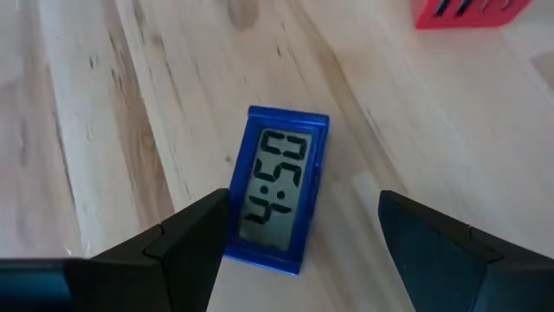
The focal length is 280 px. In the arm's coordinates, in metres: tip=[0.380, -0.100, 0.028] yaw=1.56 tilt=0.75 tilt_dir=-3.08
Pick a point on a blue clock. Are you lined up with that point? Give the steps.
Blue clock: at (277, 190)
Where the gripper would land if it went straight down: (304, 207)
Gap right in the picture ≈ -0.011 m
Gap up in the picture ≈ 0.007 m
Picture right, in the arm's axes = (cos(yaw), sin(yaw)) = (cos(1.56), sin(1.56)) = (0.011, 1.000)
Picture up, in the arm's axes = (-sin(yaw), cos(yaw)) = (-1.000, 0.011)
Move = gap right * picture right + gap up * picture up = -0.011 * (0.011, 1.000) + 0.007 * (-1.000, 0.011) = (-0.007, -0.011) m
Target = tip + move = (0.380, -0.100) + (-0.007, -0.011) = (0.373, -0.111) m
Distance to move = sqrt((-0.007)^2 + (-0.011)^2) = 0.013 m
Lined up (within 0.02 m)? 0.013 < 0.02, so yes
